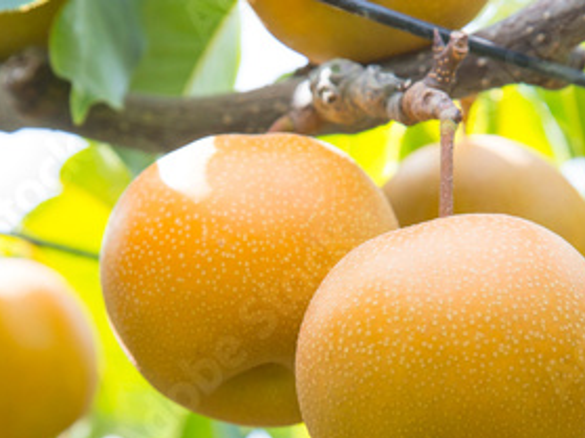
### Not the pixel distance, the real one: how far is the golden-brown pear at (462, 365) from the pear stem at (445, 166), in cm? No need to be exact. Just the number.
7

### What depth would a depth sensor at the camera report for the golden-brown pear at (462, 365), in cm? No need to be exact. Just the number.
46

